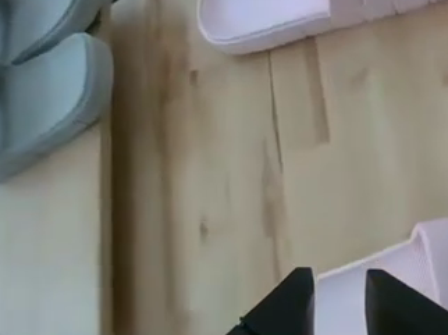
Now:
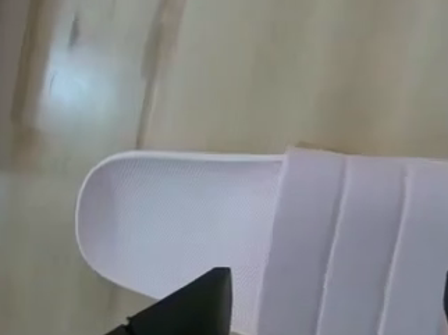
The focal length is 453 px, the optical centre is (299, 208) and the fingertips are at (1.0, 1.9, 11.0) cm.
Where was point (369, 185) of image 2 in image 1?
out of view
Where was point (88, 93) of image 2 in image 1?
[226, 264]
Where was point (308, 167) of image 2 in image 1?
[441, 232]
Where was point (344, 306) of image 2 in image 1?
out of view
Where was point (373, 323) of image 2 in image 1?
out of view
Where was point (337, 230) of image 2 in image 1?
out of view
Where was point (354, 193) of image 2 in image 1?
out of view
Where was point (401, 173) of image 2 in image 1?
out of view
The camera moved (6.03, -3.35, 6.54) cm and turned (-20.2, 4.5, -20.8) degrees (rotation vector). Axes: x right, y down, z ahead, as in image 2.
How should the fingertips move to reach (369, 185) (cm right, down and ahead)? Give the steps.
In image 1: out of view, so can't triangulate
Estimated depth ~ 17.8 cm
Right of the camera = (x - centre x) * depth / focal length = (369 - 299) * 17.8 / 453 = 2.8 cm
Down from the camera = (y - centre y) * depth / focal length = (185 - 208) * 17.8 / 453 = -0.9 cm
From the fingertips = (right, down, depth) - fingertips = (2.8, -0.9, 17.8) - (1.0, 1.9, 11.0) = (1.8, -2.8, 6.8) cm
Between the fingers? no
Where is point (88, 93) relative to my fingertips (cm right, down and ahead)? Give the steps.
In image 1: (226, 264)
Lens distortion: small
With the camera's turn undone = (226, 264) rotated by (20.2, -4.5, 20.8) degrees = (200, 67)
Shift in x = 200 - 88 = 112 px
Pixels from centre = 200 - 299 = -99 px
Depth = (focal length * move right - pixels from centre * move ahead) / shift = (453 * 6.03 - (-99) * 6.54) / 112 = (2731.59 - (-647.46)) / 112 = 3379.05 / 112 = 30.2 cm
Right of the camera = (x - centre x) * depth / focal length = (88 - 299) * 30.2 / 453 = -14.1 cm
Down from the camera = (y - centre y) * depth / focal length = (93 - 208) * 30.2 / 453 = -7.7 cm
From the fingertips = (right, down, depth) - fingertips = (-14.1, -7.7, 30.2) - (1.0, 1.9, 11.0) = (-15.1, -9.6, 19.2) cm
Between the fingers? no
